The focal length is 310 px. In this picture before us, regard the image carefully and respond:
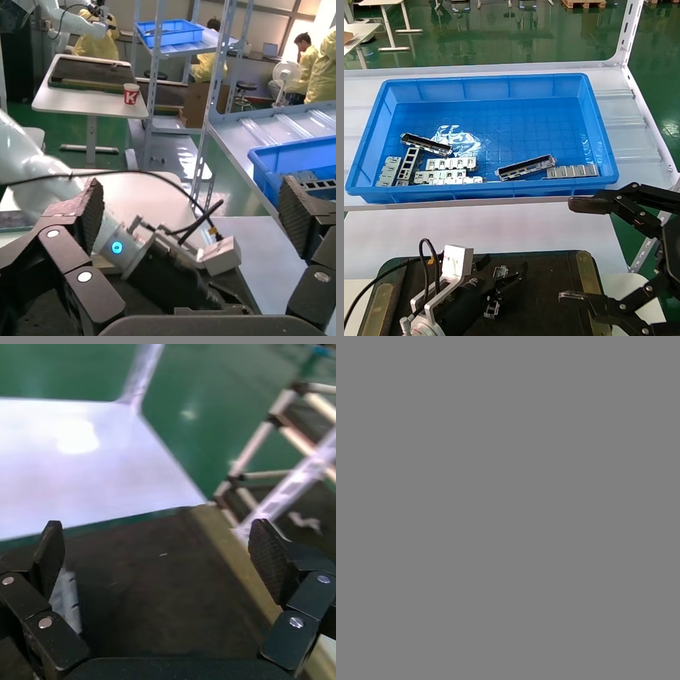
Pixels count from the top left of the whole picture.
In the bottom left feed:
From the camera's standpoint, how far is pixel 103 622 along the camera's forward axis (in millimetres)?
262

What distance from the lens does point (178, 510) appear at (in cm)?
39.5

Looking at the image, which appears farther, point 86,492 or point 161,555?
point 86,492

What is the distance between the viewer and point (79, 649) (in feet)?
0.25

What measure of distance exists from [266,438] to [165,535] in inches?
32.40

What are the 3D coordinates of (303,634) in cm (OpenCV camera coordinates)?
(3.6, 3.3, 8.5)

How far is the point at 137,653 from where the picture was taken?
25.5 centimetres

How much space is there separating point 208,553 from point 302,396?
78.2 centimetres

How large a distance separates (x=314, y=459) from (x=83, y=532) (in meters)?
0.34

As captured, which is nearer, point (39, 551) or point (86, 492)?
point (39, 551)

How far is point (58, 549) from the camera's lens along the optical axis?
0.14 m

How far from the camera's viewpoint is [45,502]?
18.70 inches

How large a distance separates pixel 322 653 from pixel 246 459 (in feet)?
2.91

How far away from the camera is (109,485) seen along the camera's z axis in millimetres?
559

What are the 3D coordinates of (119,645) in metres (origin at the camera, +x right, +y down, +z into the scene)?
(-0.042, 0.114, 0.254)

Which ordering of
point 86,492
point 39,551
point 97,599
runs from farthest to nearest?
point 86,492, point 97,599, point 39,551

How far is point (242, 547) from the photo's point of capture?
38.4cm
